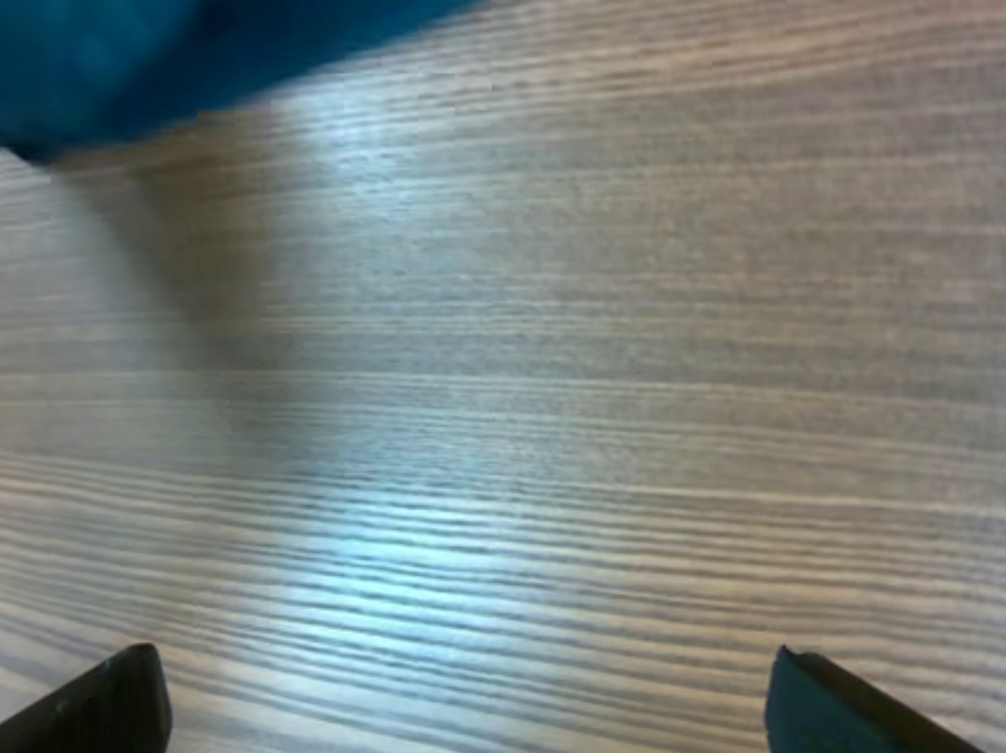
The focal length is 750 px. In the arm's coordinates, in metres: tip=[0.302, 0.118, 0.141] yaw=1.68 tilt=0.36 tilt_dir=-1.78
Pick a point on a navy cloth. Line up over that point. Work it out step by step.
Navy cloth: pixel (44, 79)
Going straight down, the gripper lands at: (654, 380)
Gap right in the image ≈ -0.225 m
Gap up in the image ≈ 0.093 m
Image right, in the arm's axes = (cos(yaw), sin(yaw)) = (cos(1.68), sin(1.68)) = (-0.109, 0.994)
Image up, in the arm's axes = (-sin(yaw), cos(yaw)) = (-0.994, -0.109)
Move = gap right × image right + gap up × image up = -0.225 × (-0.109, 0.994) + 0.093 × (-0.994, -0.109) = (-0.068, -0.234) m
Goal = tip + move = (0.302, 0.118) + (-0.068, -0.234) = (0.234, -0.116) m
Length of the move = √((-0.068)² + (-0.234)²) = 0.244 m
Lined up before moving (within 0.02 m)? 0.244 ≥ 0.02, so no
